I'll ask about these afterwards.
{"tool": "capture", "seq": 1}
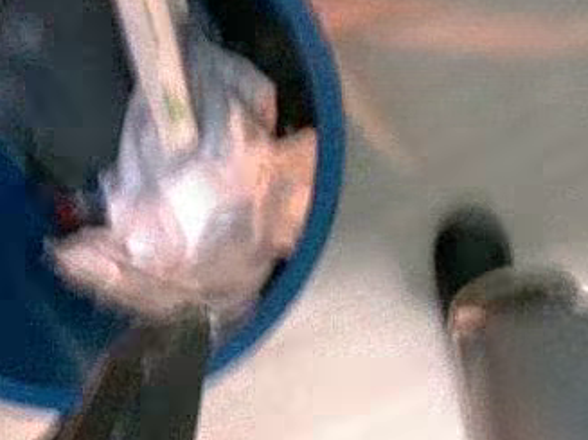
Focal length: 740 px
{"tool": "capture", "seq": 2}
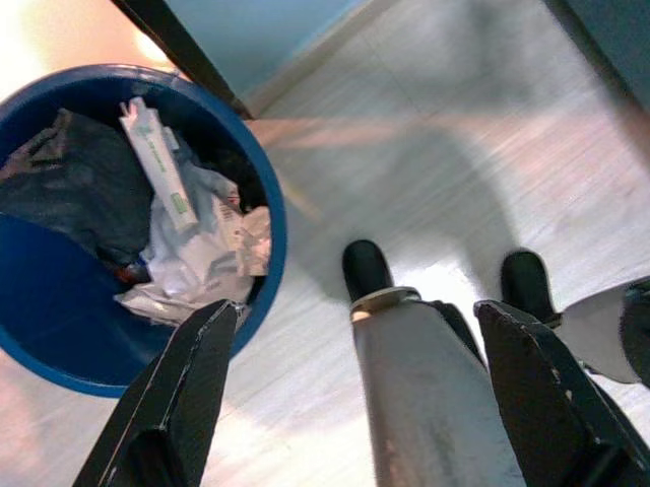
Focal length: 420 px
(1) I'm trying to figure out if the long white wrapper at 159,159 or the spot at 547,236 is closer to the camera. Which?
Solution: the long white wrapper at 159,159
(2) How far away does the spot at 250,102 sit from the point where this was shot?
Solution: 593 millimeters
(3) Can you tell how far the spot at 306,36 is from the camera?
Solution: 555 millimeters
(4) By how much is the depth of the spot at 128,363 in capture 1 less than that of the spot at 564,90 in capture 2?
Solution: 567 millimeters
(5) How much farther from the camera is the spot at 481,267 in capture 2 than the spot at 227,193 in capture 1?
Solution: 216 millimeters
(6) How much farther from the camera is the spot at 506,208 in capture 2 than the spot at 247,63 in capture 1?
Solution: 188 millimeters
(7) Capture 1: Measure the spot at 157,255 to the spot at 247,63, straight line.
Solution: 130 millimeters
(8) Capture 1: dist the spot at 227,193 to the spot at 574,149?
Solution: 309 millimeters
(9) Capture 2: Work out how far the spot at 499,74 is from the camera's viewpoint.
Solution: 651 millimeters
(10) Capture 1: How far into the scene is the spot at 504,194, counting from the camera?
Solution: 594 millimeters
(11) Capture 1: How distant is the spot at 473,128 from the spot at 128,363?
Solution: 545 millimeters
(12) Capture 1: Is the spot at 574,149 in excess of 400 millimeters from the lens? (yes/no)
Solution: yes
